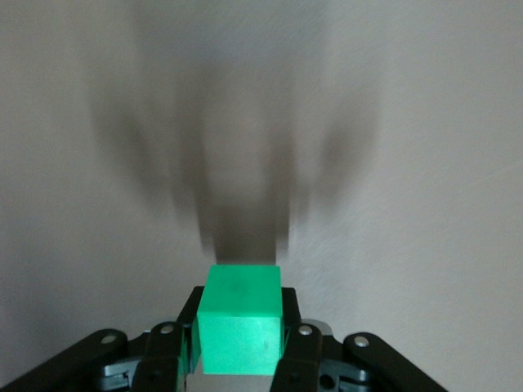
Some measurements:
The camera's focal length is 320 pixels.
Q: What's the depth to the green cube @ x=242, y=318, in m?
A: 0.12 metres.
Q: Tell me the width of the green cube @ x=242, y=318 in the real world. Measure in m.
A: 0.03 metres.
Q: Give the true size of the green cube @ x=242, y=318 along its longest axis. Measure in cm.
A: 5 centimetres.
